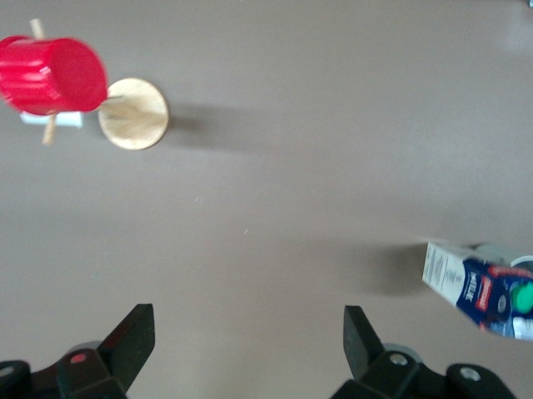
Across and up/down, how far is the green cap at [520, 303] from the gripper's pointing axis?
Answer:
Right: 31.9 cm / down: 8.2 cm
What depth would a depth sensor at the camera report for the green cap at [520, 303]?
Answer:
39.3 cm
